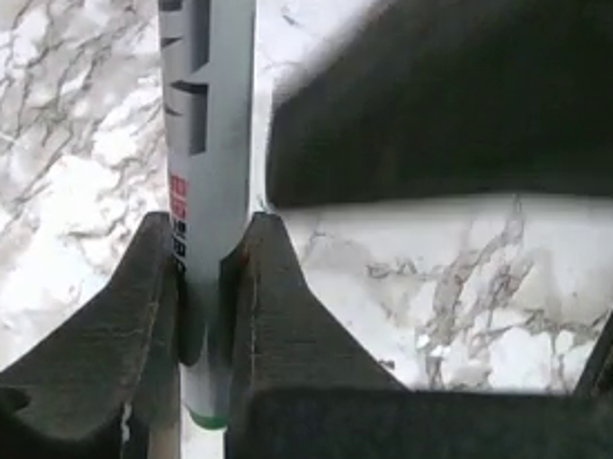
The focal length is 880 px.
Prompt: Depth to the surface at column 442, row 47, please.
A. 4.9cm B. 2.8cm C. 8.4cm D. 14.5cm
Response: C

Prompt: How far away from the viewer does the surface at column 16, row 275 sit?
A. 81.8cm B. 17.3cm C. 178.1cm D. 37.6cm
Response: D

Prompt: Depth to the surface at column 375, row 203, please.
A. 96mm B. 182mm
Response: A

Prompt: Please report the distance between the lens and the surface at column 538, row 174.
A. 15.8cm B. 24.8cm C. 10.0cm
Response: C

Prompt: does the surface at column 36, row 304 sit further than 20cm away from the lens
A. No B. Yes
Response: B

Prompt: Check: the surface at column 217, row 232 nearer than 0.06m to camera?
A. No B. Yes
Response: A

